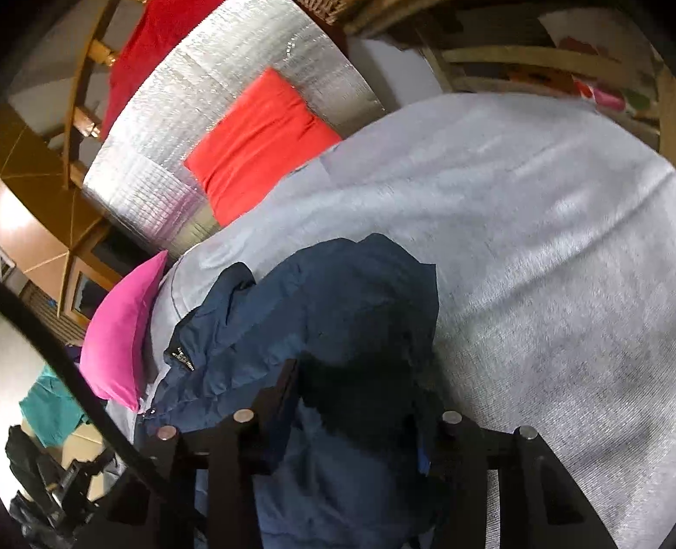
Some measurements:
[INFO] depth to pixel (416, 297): 158 millimeters
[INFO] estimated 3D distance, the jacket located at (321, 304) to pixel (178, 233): 938 millimeters
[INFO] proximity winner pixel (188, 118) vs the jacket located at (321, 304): the jacket located at (321, 304)
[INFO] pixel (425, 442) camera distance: 67 millimeters
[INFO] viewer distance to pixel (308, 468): 89 millimeters
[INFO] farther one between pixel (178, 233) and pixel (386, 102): pixel (178, 233)
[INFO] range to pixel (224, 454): 57 millimeters
